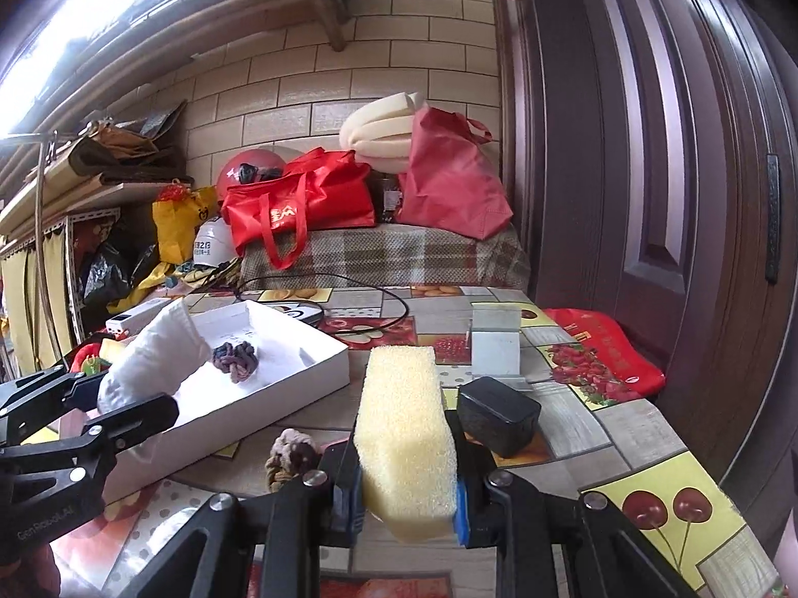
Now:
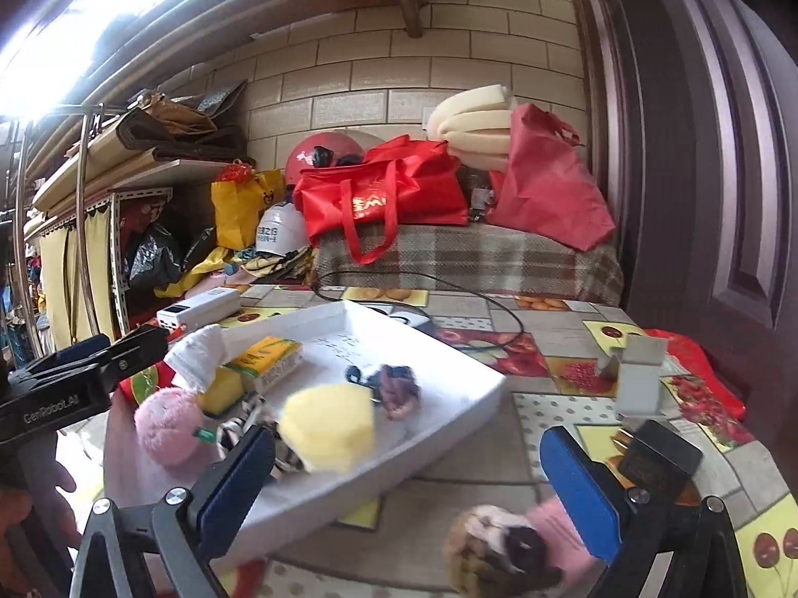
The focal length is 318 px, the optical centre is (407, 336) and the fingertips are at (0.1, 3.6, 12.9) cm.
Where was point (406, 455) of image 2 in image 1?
[240, 405]
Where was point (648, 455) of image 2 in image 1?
[468, 404]
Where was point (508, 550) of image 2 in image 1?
[292, 459]
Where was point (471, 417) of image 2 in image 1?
[314, 378]
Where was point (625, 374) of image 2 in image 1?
[476, 340]
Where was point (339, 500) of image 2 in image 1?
[190, 437]
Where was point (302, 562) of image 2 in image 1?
[183, 479]
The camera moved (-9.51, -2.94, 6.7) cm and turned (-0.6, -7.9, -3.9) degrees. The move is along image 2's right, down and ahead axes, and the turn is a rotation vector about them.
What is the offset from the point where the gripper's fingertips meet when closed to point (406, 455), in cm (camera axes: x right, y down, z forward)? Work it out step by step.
In image 1: (240, 405)
Lens distortion: too large to triangulate
Depth ~ 18.4 cm
Right of the camera ~ -0.1 cm
Down from the camera ~ 7.2 cm
Offset = (right, down, depth) - fingertips = (-0.1, 7.2, 18.4) - (0.1, 3.6, 12.9) = (-0.2, 3.6, 5.5) cm
Would the fingertips close on that exact spot? no
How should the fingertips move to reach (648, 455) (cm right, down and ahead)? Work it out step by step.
In image 1: (468, 404)
Lens distortion: too large to triangulate
Depth ~ 17.1 cm
Right of the camera ~ 17.7 cm
Down from the camera ~ 8.7 cm
Offset = (right, down, depth) - fingertips = (17.7, 8.7, 17.1) - (0.1, 3.6, 12.9) = (17.6, 5.1, 4.2) cm
Would the fingertips close on that exact spot? no
